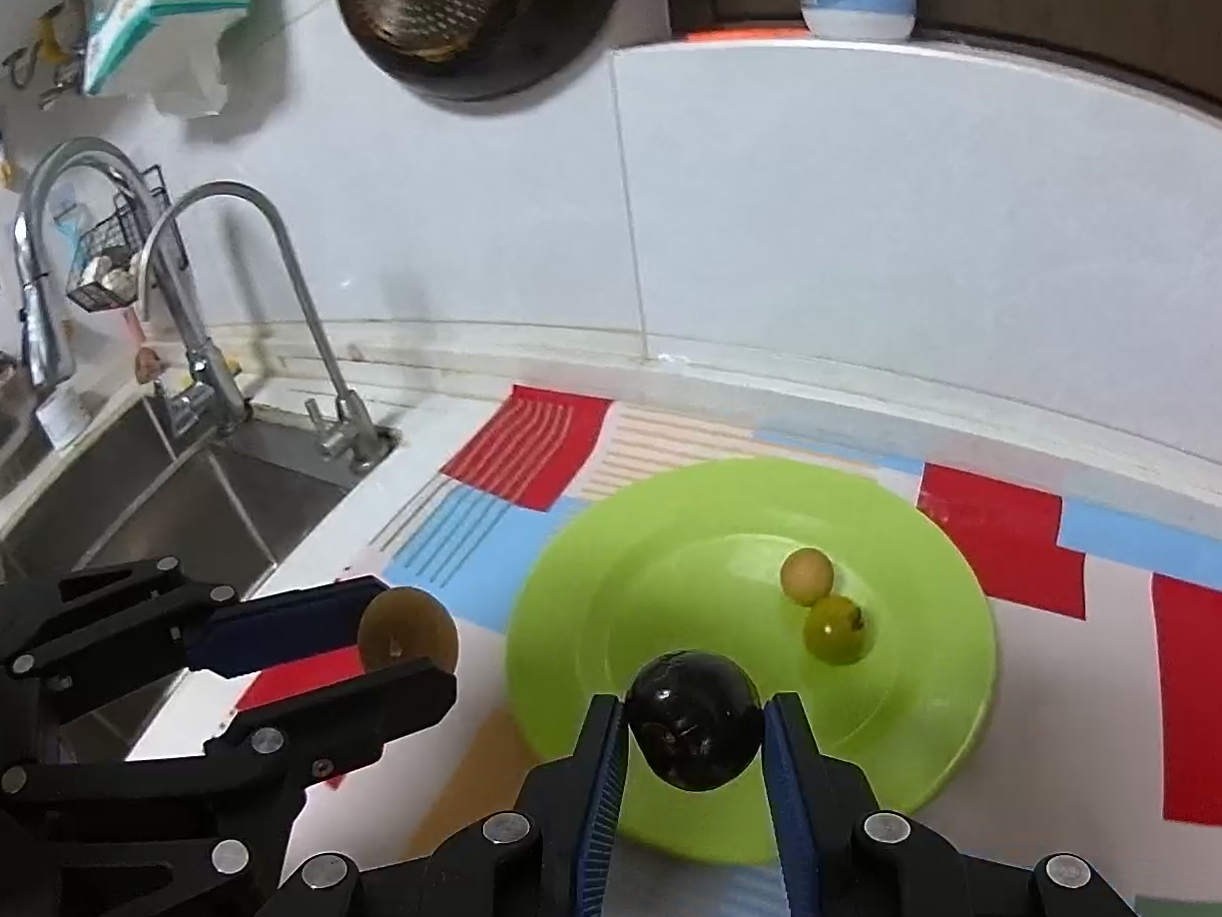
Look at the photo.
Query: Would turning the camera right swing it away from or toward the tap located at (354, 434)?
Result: away from
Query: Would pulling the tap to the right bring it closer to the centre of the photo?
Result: yes
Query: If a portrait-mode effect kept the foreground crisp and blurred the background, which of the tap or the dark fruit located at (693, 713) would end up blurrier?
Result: the tap
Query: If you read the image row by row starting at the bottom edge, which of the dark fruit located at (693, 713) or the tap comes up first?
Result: the dark fruit
